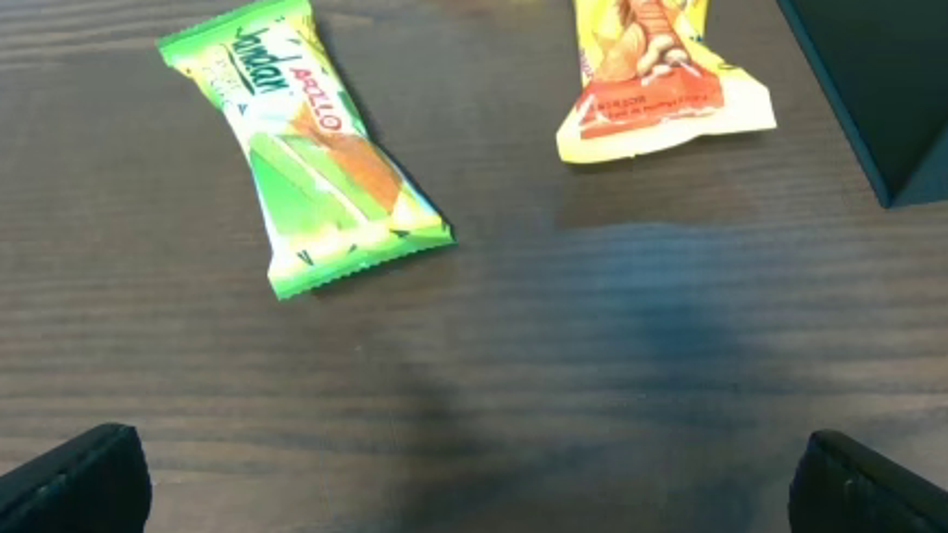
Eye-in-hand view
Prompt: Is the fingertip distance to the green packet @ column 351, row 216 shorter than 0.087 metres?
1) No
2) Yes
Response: 1)

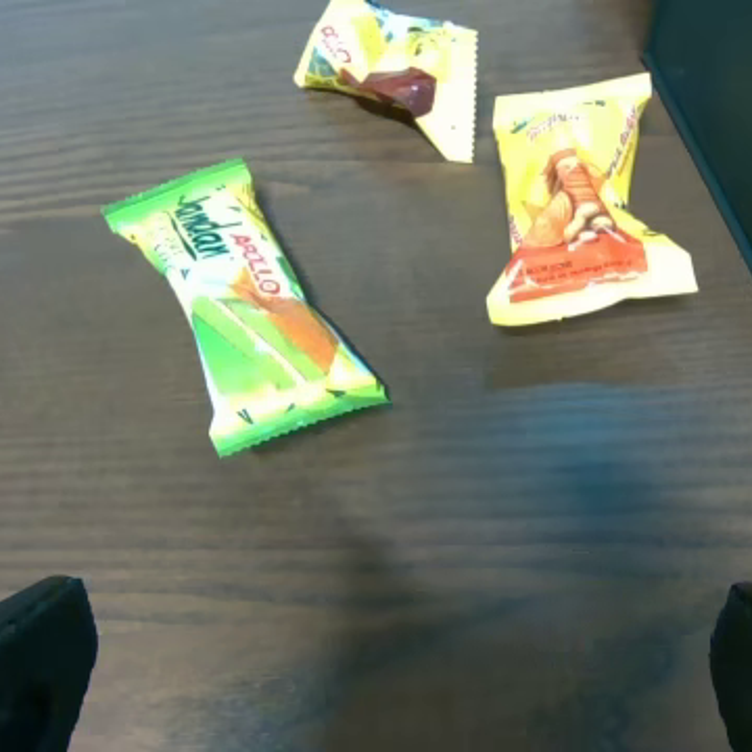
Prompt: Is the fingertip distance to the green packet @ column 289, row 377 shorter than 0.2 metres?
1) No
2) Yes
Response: 2)

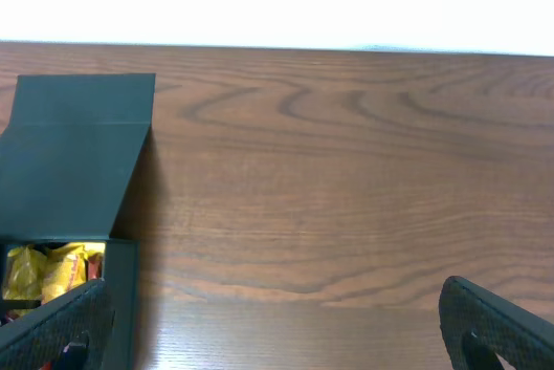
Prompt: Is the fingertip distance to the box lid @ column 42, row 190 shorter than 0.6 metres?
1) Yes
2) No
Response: 1)

